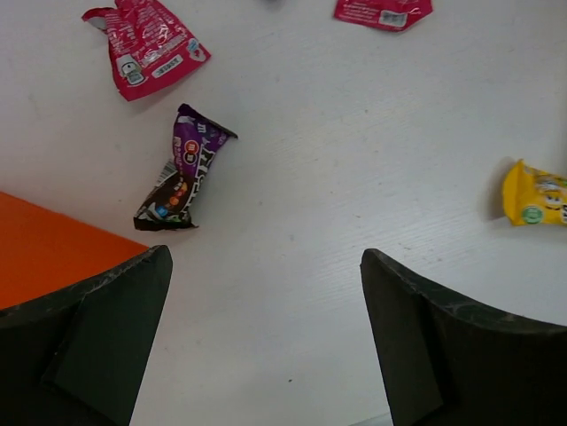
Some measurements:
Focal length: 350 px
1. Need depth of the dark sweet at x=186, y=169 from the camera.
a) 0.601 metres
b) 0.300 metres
b) 0.300 metres
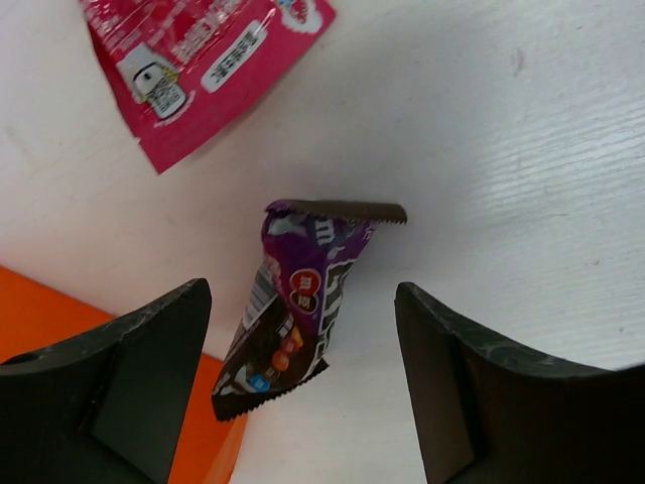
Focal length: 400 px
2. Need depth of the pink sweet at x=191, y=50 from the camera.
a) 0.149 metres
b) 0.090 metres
a) 0.149 metres
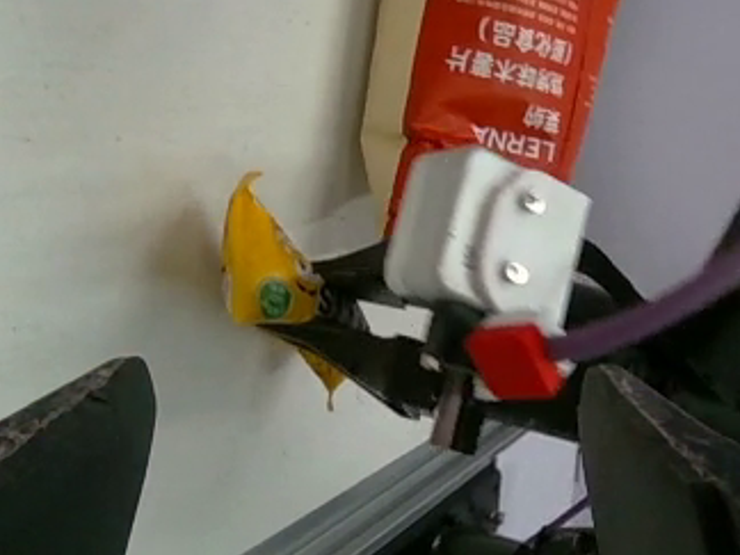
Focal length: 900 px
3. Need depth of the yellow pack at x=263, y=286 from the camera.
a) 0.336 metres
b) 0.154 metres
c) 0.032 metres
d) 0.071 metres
a) 0.336 metres
